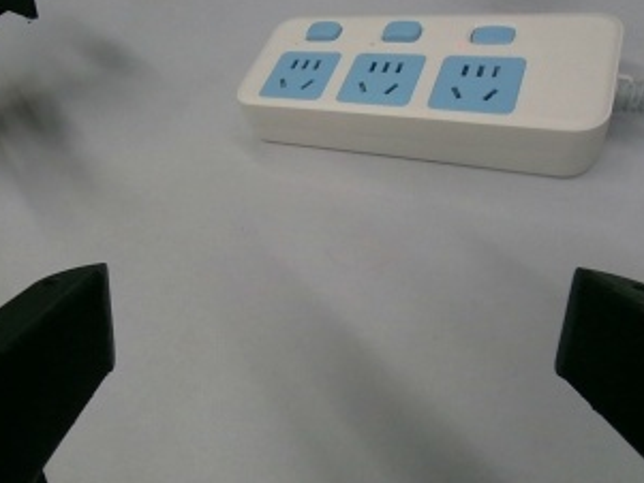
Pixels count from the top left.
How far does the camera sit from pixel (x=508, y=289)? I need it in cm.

Approx. 18.2 cm

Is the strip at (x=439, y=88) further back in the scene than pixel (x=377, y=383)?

Yes

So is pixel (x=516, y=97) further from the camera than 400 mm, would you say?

No

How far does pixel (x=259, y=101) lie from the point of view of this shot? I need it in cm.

Approx. 22.9 cm

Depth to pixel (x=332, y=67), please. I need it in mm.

Approx. 230 mm

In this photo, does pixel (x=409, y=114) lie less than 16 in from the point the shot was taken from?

Yes

